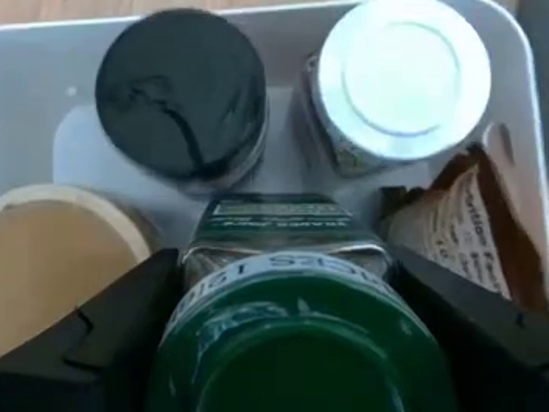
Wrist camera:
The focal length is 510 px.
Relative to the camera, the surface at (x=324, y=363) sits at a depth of 6.8 centimeters.
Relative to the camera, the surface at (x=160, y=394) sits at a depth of 6.9 centimeters.
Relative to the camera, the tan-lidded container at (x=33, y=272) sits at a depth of 12.3 centimeters.
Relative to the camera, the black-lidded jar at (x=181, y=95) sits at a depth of 12.4 centimeters.
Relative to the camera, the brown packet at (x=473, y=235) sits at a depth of 14.4 centimeters.
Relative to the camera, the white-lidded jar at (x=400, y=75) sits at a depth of 13.1 centimeters.
